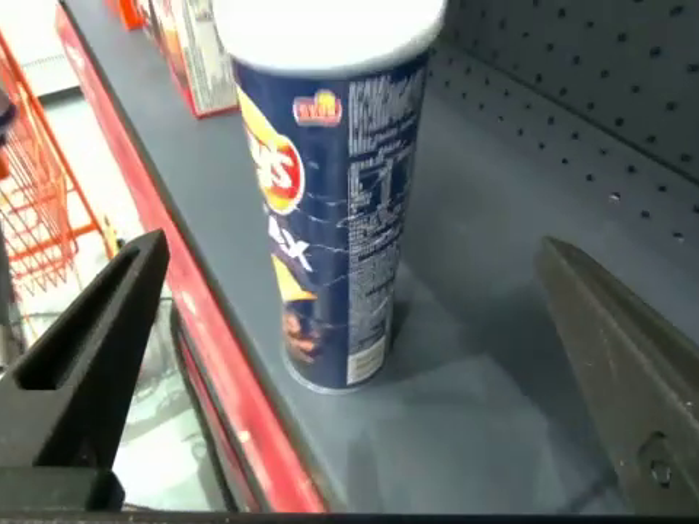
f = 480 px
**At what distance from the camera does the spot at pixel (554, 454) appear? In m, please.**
I'd estimate 0.281 metres.

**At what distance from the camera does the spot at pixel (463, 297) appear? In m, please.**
I'd estimate 0.352 metres.

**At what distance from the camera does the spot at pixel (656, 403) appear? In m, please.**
I'd estimate 0.080 metres.

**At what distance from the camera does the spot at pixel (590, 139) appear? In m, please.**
I'd estimate 0.398 metres.

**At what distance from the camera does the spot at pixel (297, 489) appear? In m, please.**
I'd estimate 0.264 metres.

